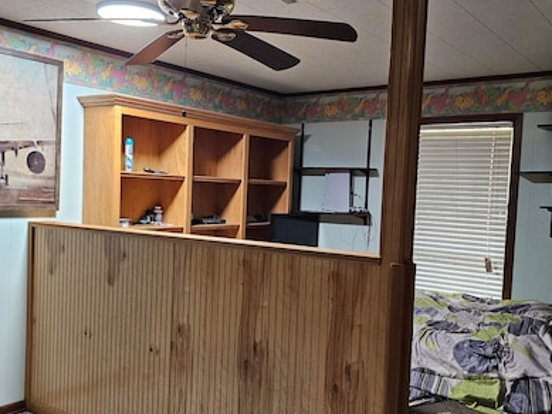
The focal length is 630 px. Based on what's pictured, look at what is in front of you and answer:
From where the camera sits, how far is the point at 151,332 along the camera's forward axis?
3092mm

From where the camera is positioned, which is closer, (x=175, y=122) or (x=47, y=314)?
(x=47, y=314)

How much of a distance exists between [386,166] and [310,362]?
0.86 meters

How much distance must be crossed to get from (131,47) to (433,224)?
277 cm

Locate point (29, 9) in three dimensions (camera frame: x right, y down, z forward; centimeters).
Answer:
(-131, -104, 328)

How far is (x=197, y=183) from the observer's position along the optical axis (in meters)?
5.11

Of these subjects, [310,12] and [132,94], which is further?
[132,94]

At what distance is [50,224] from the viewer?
3621mm

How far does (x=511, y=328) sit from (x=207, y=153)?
2.72m

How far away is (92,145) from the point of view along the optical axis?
3949mm

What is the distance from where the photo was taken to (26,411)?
371 centimetres

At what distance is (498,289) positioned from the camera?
487cm

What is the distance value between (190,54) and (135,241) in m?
1.73

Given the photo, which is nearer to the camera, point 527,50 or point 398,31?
point 398,31

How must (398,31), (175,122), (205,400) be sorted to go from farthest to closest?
(175,122) → (205,400) → (398,31)

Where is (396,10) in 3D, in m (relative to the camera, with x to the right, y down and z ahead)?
(0.43, -0.71, 2.32)

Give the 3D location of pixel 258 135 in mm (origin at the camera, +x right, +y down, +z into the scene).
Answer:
(-143, -582, 5129)

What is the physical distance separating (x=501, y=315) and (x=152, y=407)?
7.47ft

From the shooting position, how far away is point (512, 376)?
10.1 feet

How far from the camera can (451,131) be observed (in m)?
5.10

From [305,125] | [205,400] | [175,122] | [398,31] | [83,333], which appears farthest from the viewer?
[305,125]

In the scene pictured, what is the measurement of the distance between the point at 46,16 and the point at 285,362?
7.57ft

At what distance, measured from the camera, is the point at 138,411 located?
10.3 feet
